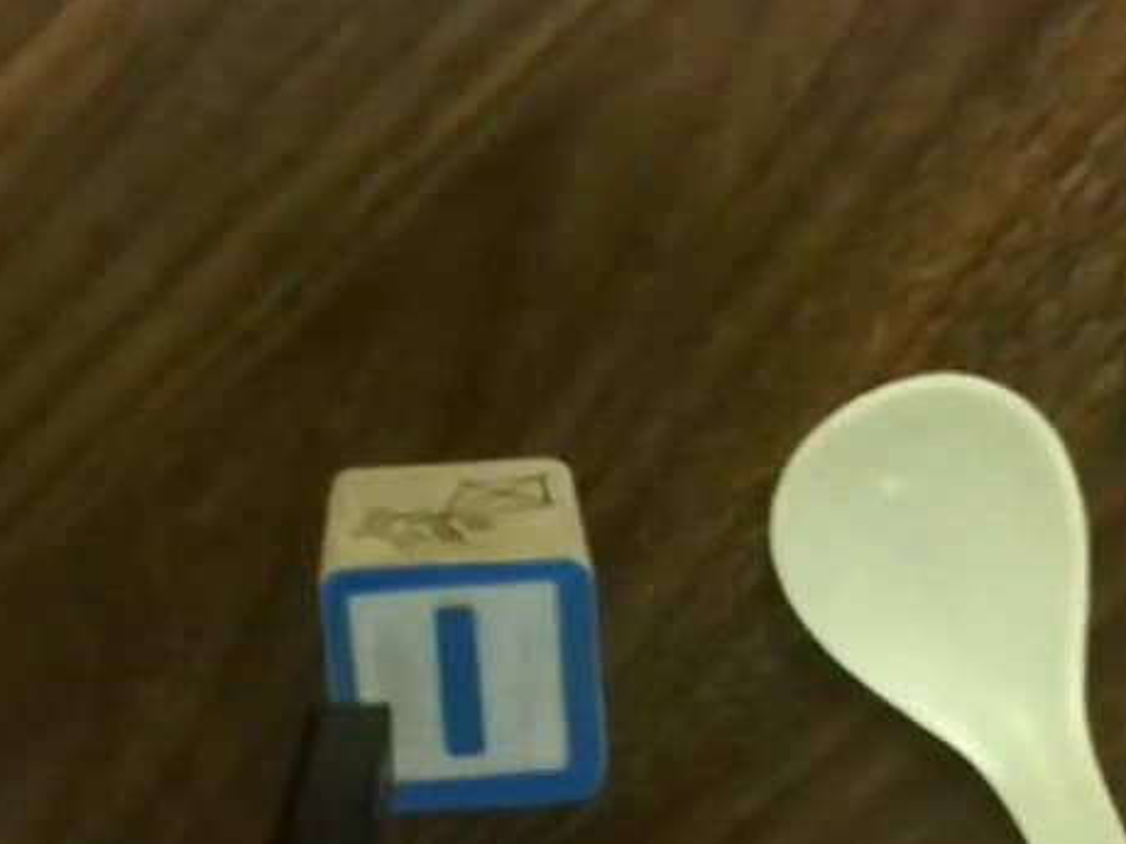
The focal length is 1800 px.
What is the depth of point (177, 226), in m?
0.205
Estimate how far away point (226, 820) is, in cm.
23.2
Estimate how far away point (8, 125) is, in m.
0.199
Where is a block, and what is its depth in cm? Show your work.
Position in the image: (507, 607)
Edges: (325, 645), (596, 627)
Apparent span = √((596 − 325)² + (645 − 627)²) = 272 px
True span ≈ 2.8 cm
Depth = focal length × true span ÷ apparent span = 1800 × 2.8 ÷ 272 = 18.5 cm
